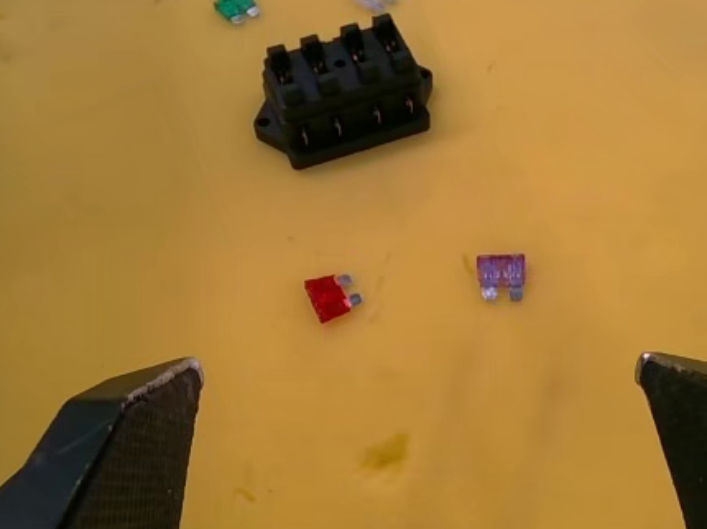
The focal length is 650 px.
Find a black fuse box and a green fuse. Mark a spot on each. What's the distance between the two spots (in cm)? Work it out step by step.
Black fuse box: pixel (349, 94), depth ≈ 26.6 cm
Green fuse: pixel (235, 7), depth ≈ 32.9 cm
Difference across the image ≈ 9.1 cm
Depth difference = 32.9 - 26.6 = 6.3 cm
Straight-line distance = √(difference across the image² + depth difference²) = √(9.1² + 6.3²) = 11.1 cm
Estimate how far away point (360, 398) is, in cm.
22.7
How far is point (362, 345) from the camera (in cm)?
23.7
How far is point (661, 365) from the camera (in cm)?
9.7
